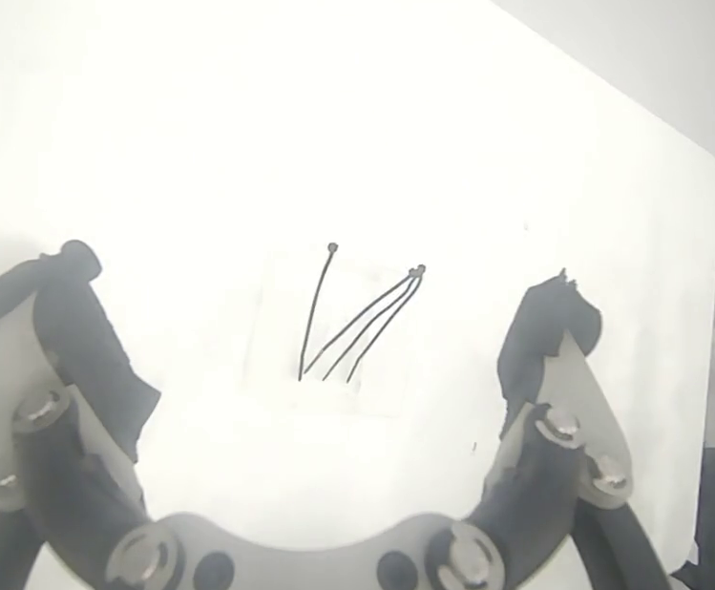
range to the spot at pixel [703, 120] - 91.8 in.
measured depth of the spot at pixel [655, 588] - 3.0 in.
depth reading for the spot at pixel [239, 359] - 10.2 in.
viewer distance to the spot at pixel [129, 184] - 8.4 in.
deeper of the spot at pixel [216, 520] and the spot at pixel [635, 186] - The spot at pixel [635, 186].
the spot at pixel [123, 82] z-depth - 8.2 in.
